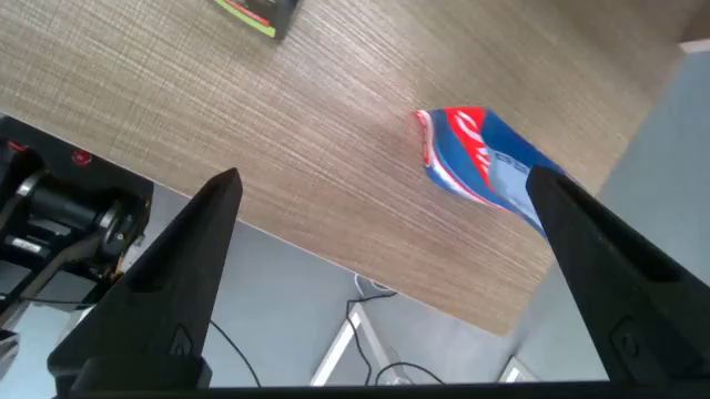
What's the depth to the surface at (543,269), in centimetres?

Approx. 37.8 centimetres

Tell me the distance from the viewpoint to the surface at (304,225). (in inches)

Approx. 11.9 inches

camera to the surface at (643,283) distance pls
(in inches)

Approx. 3.0 inches

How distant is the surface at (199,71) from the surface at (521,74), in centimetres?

Approx. 26.4 centimetres

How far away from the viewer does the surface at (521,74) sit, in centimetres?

Approx. 31.7 centimetres

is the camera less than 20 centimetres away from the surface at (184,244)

Yes

